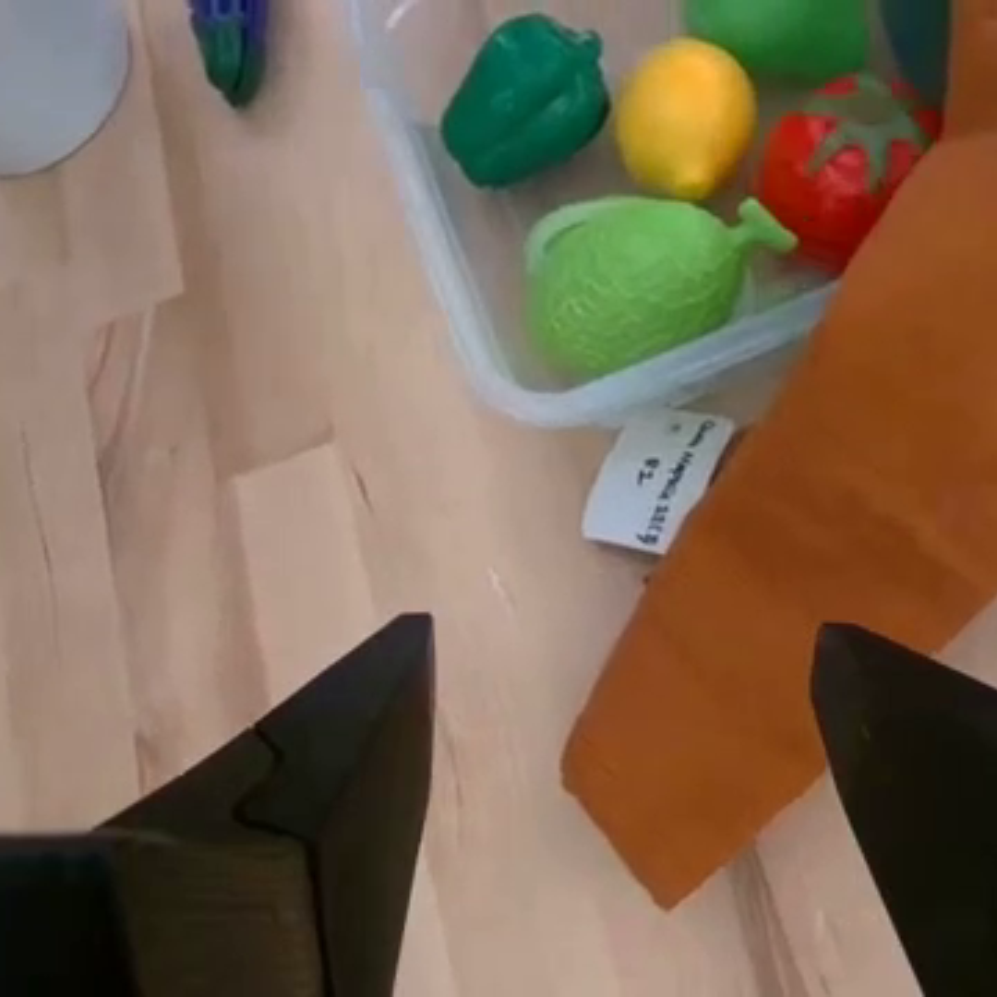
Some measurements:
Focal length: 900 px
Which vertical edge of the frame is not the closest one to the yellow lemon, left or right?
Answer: left
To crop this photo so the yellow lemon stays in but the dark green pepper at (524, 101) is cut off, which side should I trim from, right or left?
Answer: left
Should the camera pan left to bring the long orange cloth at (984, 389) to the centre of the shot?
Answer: no
